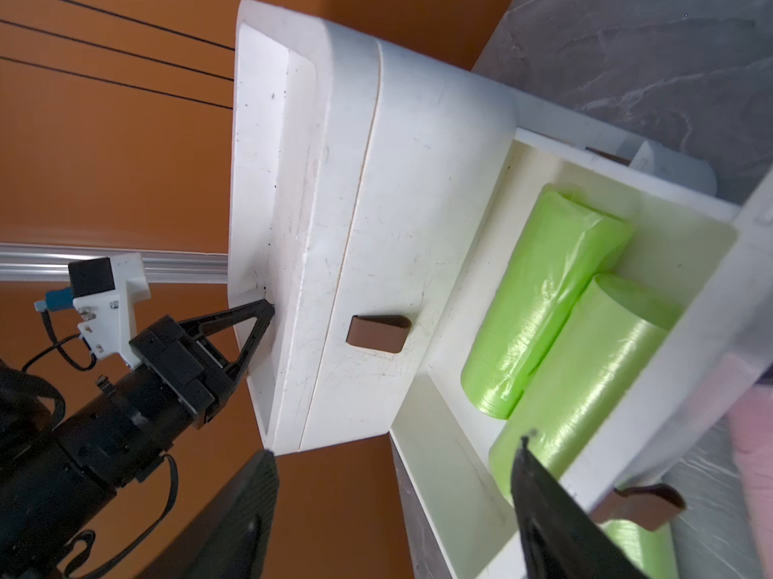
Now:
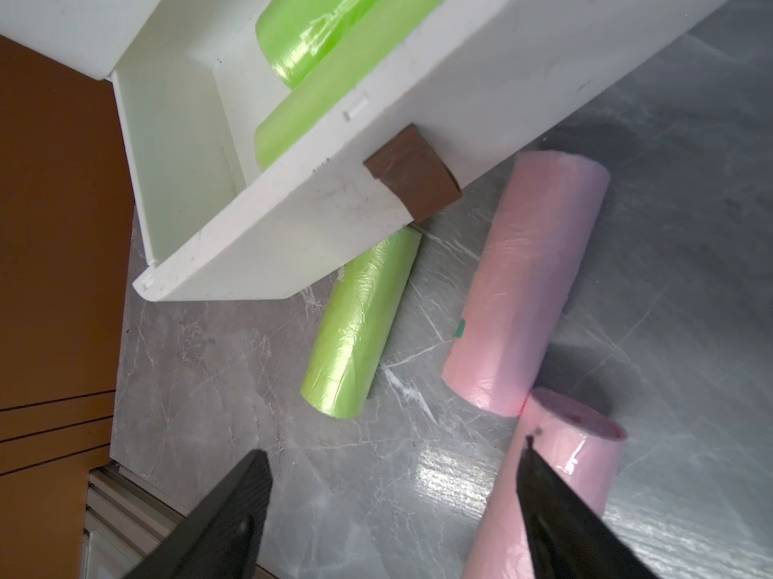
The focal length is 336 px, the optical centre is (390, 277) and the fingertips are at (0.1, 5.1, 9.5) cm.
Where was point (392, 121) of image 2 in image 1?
[599, 495]
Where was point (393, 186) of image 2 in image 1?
[619, 517]
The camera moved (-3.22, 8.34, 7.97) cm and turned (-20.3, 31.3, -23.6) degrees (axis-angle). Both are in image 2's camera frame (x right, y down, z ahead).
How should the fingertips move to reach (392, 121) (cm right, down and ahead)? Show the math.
In image 1: (599, 495)
Lens distortion: small, but non-square pixels can throw off triangulation
Depth by eye ≈ 10.3 cm
Right of the camera ≈ 0.1 cm
Down from the camera ≈ -4.5 cm
Offset = (right, down, depth) - fingertips = (0.1, -4.5, 10.3) - (0.1, 5.1, 9.5) = (0.0, -9.6, 0.8) cm
If I closed now, would that point be between the fingertips? no
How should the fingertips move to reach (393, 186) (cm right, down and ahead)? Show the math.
In image 1: (619, 517)
Lens distortion: small, but non-square pixels can throw off triangulation
Depth by eye ≈ 12.3 cm
Right of the camera ≈ 0.1 cm
Down from the camera ≈ -3.1 cm
Offset = (right, down, depth) - fingertips = (0.1, -3.1, 12.3) - (0.1, 5.1, 9.5) = (0.0, -8.2, 2.8) cm
If I closed now, would that point be between the fingertips? no
